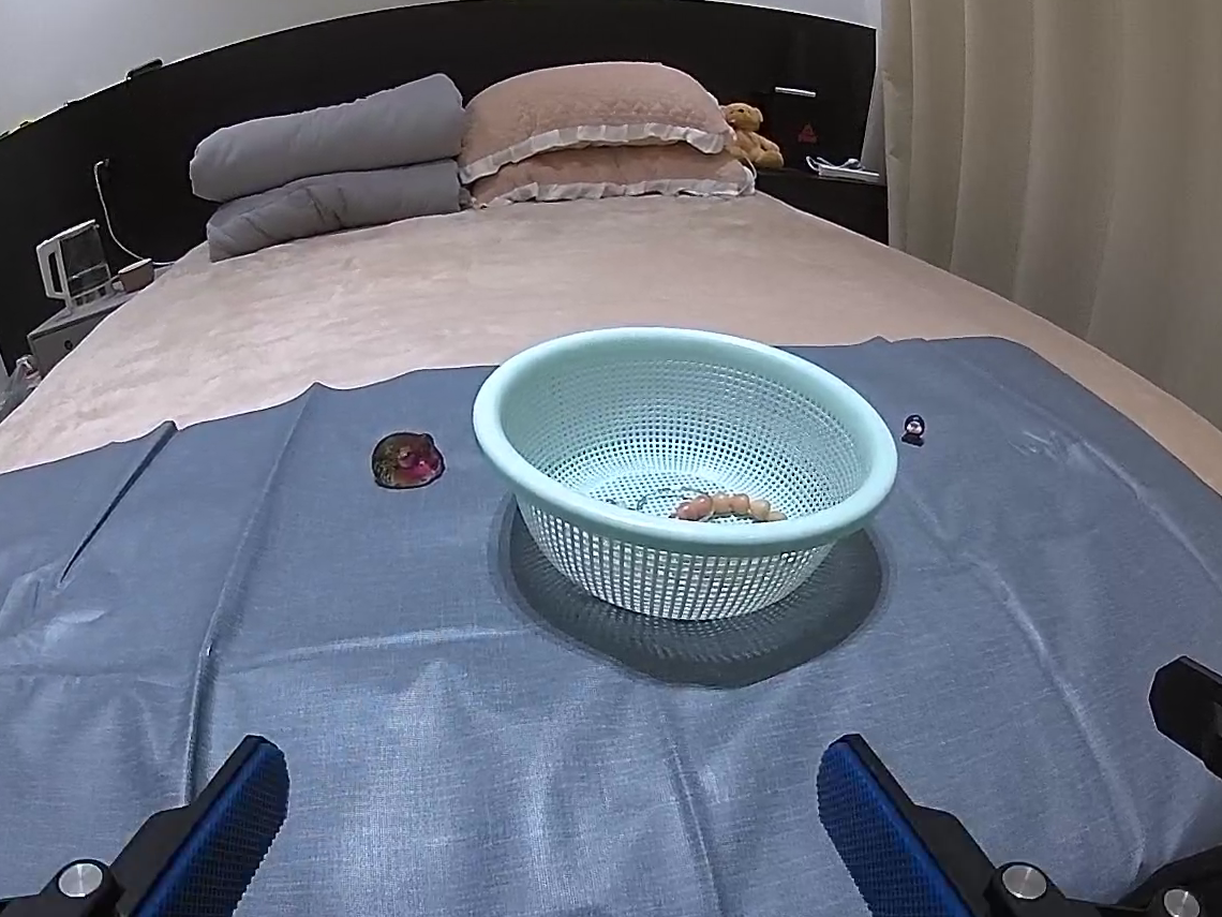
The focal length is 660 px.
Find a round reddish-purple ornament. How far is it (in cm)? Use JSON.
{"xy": [407, 461], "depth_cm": 39.8}
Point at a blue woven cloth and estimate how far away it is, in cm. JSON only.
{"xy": [445, 716], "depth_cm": 26.0}
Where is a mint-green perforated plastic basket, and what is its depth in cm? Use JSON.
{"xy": [686, 395], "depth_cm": 37.6}
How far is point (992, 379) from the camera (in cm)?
49.0
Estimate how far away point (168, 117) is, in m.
1.32
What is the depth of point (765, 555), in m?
0.23
